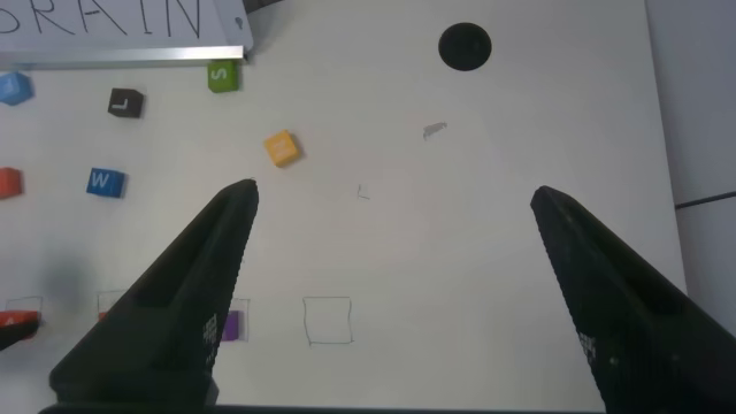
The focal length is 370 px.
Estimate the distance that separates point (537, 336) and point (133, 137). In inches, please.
Approximately 19.5 inches.

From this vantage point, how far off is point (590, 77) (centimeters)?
Approximately 40.4 centimeters.

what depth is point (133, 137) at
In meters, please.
Approximately 0.435 meters.

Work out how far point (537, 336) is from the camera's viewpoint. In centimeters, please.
Approximately 37.2 centimeters.

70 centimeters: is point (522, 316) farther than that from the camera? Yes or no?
No.

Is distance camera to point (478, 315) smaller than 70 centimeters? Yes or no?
Yes.

